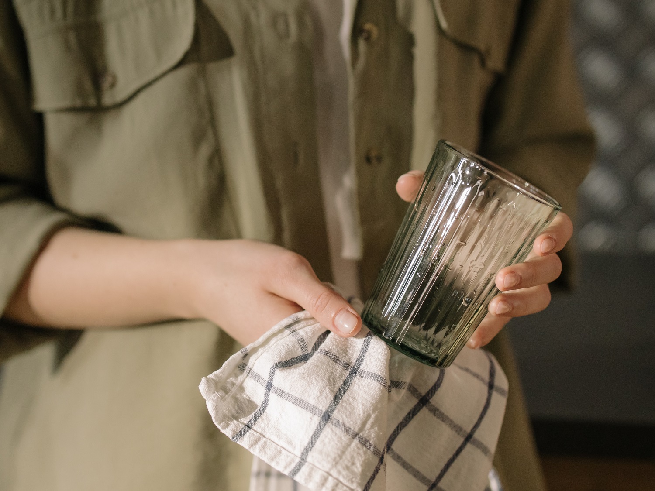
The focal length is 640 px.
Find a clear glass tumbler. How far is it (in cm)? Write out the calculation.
Pixel: (454, 254)
Edge pixels: (399, 350), (501, 167)
Size in pixels = √((501 − 399)² + (350 − 167)²) = 210 px
True size ≈ 12.0 cm
Depth = focal length × true size ÷ size in pixels = 640 × 12.0 ÷ 210 = 36.6 cm
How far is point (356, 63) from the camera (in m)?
0.493
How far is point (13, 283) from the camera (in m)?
0.454
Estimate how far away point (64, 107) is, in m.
0.470
